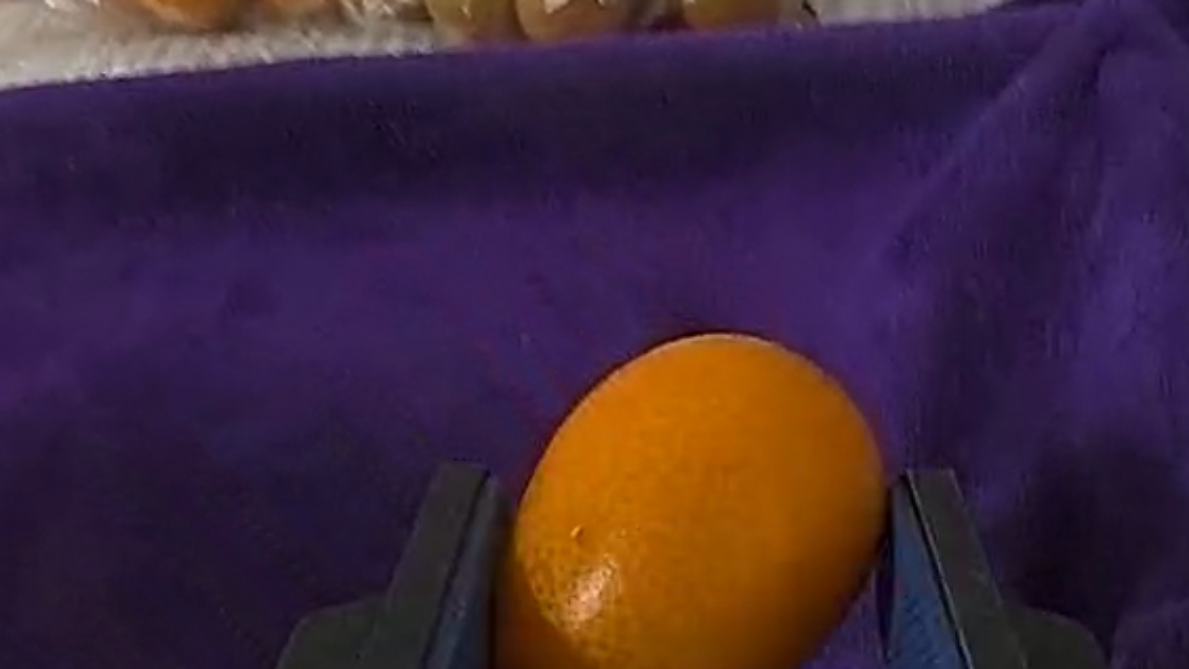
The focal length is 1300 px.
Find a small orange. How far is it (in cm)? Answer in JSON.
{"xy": [697, 524], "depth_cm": 10.4}
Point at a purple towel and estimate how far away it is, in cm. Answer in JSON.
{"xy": [9, 411], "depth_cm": 22.8}
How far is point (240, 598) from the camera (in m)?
0.194
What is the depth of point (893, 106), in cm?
22.6
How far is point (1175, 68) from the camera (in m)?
0.213
